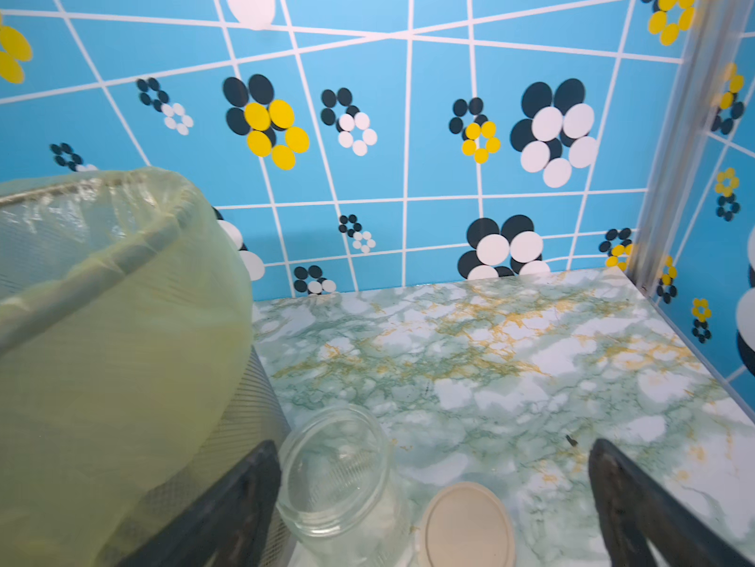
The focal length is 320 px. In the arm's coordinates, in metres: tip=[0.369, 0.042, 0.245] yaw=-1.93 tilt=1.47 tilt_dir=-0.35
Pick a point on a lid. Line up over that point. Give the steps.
Lid: at (466, 525)
Going straight down, the gripper lands: below the picture
Gap right in the picture ≈ 0.016 m
Gap up in the picture ≈ 0.071 m
Picture right, in the arm's axes = (cos(yaw), sin(yaw)) = (cos(-1.93), sin(-1.93)) = (-0.352, -0.936)
Picture up, in the arm's axes = (-sin(yaw), cos(yaw)) = (0.936, -0.352)
Move = gap right × picture right + gap up × picture up = 0.016 × (-0.352, -0.936) + 0.071 × (0.936, -0.352) = (0.061, -0.040) m
New position = tip + move = (0.369, 0.042) + (0.061, -0.040) = (0.430, 0.002) m
Length of the move = √(0.061² + (-0.040)²) = 0.073 m
Lined up to begin with (within 0.02 m)? 0.073 ≥ 0.02, so no
